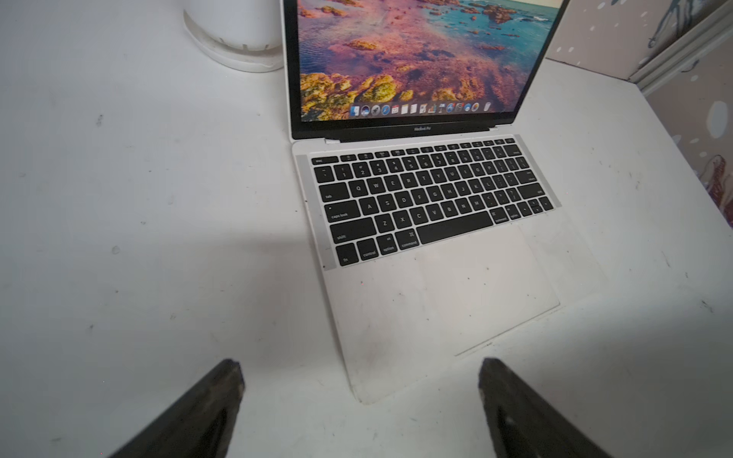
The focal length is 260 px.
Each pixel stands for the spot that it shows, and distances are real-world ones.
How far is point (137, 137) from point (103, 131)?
0.076ft

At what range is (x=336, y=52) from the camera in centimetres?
20.7

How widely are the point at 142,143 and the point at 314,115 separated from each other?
0.468ft

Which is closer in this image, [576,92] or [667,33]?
[576,92]

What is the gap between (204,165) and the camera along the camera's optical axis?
0.219 metres

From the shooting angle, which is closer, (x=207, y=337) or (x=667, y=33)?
(x=207, y=337)

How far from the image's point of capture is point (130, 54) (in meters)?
0.241

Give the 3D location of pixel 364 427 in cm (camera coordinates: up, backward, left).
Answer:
(-13.1, -17.7, -0.1)

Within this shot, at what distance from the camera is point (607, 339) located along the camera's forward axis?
26.5cm

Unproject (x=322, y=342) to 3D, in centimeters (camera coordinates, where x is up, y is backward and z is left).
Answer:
(-8.2, -19.0, 2.9)

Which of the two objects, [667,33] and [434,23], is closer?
[434,23]

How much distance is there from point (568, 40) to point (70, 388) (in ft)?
2.590

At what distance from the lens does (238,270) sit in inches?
7.64

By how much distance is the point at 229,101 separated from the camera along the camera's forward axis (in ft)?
0.822

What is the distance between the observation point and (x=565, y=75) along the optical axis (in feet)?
1.551

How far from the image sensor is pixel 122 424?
146 mm

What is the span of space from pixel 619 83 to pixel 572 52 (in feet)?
0.397
